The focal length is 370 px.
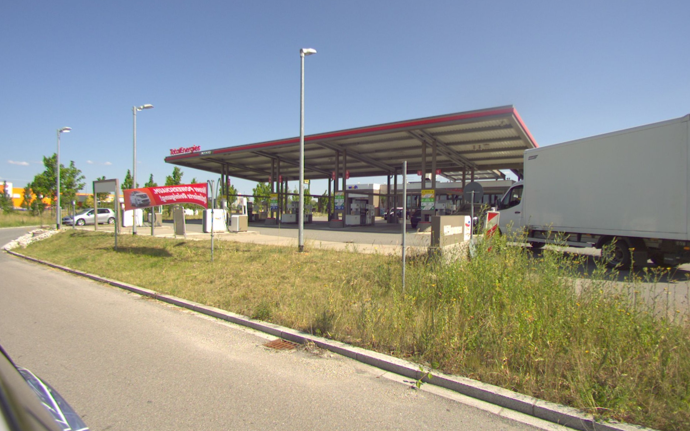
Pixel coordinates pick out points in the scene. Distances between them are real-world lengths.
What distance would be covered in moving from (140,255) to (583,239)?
12.8 meters

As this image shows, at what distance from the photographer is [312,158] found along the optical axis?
31673 mm

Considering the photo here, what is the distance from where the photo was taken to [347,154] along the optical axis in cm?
2783

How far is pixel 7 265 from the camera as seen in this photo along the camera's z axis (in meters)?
12.7

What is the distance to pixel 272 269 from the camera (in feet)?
26.1

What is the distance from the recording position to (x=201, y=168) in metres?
39.6

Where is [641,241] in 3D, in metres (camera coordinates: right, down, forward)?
(6.53, 0.57, 8.17)

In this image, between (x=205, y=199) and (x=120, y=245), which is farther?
(x=120, y=245)

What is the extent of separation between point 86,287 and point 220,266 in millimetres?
2877

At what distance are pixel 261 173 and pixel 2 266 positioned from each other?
2754 centimetres

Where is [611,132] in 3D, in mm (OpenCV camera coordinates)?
(6129, -1866, 8512)

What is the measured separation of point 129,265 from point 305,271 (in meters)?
6.09

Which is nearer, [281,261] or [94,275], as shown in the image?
[281,261]

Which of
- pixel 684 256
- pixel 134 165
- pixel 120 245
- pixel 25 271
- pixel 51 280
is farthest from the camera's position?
pixel 134 165

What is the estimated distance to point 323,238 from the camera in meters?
18.3

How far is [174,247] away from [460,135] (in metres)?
17.6

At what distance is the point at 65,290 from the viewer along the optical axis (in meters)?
7.92

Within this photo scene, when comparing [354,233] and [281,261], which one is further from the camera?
[354,233]

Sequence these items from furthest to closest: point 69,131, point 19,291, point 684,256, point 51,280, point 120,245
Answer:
point 69,131
point 120,245
point 51,280
point 684,256
point 19,291

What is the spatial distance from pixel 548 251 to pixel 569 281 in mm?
973

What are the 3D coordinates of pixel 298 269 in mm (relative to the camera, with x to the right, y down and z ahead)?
(-970, 1089, 7625)

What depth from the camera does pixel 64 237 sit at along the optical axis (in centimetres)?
1716

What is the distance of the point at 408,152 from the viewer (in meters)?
28.0
